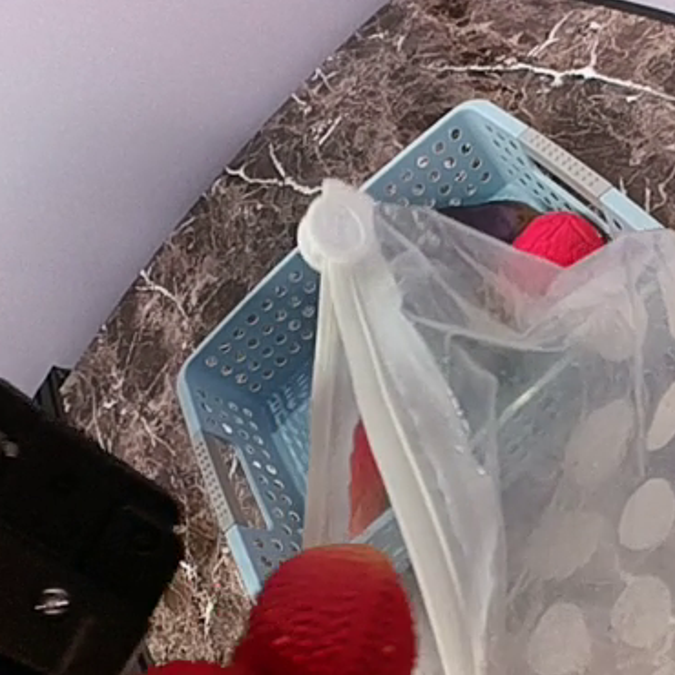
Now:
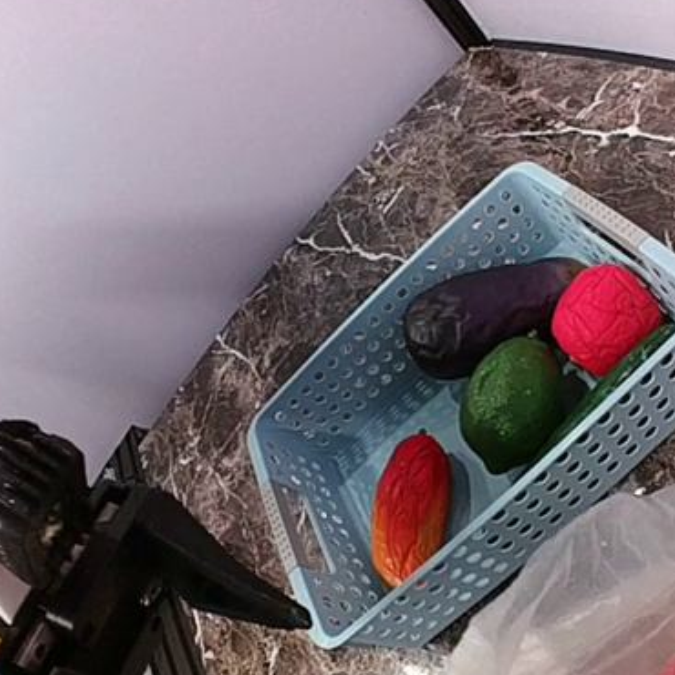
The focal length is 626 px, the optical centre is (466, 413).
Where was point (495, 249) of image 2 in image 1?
[440, 188]
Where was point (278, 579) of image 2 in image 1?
[209, 530]
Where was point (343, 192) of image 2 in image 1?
[277, 121]
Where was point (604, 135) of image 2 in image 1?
[558, 75]
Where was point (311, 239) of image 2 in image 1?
[241, 170]
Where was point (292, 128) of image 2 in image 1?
[226, 54]
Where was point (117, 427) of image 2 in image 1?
[39, 367]
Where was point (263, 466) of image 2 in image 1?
[194, 414]
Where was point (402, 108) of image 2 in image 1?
[342, 35]
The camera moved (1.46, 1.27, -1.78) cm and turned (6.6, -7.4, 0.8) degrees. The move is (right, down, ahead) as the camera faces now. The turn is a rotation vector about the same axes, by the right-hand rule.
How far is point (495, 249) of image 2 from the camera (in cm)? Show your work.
Same point in image 1: (440, 188)
Lens distortion: too large to triangulate
Depth ≈ 46.1 cm
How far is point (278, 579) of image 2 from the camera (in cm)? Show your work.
Same point in image 1: (209, 530)
Lens distortion: too large to triangulate
Depth ≈ 50.0 cm
